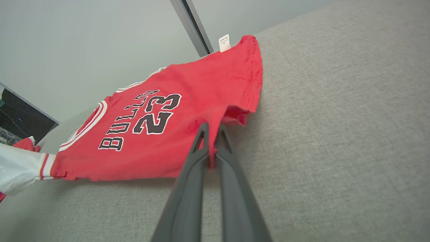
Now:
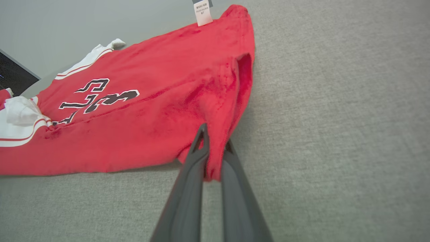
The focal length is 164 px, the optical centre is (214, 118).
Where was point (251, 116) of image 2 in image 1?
[252, 162]
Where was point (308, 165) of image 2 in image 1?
[306, 207]
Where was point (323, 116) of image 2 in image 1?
[315, 159]
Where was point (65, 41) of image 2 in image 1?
[82, 88]
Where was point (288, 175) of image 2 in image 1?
[289, 217]
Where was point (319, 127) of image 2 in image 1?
[313, 170]
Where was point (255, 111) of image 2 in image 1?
[256, 157]
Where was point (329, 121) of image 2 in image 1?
[320, 164]
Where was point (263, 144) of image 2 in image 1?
[265, 188]
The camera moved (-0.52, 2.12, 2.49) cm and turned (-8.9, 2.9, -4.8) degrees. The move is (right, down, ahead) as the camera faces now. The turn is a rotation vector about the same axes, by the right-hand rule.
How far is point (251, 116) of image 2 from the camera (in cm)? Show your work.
In image 1: (252, 162)
Lens distortion: small
Without the rotation = (252, 162) rotated by (8.9, -2.9, 4.8) degrees = (240, 138)
Disparity in y = 138 - 116 = 22 px
Pixels from centre = 138 - 118 = 20 px
Depth = (focal length × move down - pixels from centre × move ahead) / disparity = (164 × 2.12 - 20 × 2.49) / 22 = (347.68 - 49.8) / 22 = 297.88 / 22 = 13.5 cm
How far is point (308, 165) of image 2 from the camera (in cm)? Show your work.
In image 1: (306, 207)
Lens distortion: small
Without the rotation = (306, 207) rotated by (8.9, -2.9, 4.8) degrees = (284, 181)
Disparity in x = 284 - 308 = -24 px
Pixels from centre = 284 - 214 = 70 px
Depth = (focal length × move right - pixels from centre × move ahead) / disparity = (164 × (-0.52) - 70 × 2.49) / (-24) = (-85.28 - 174.3) / (-24) = -259.58 / (-24) = 10.8 cm
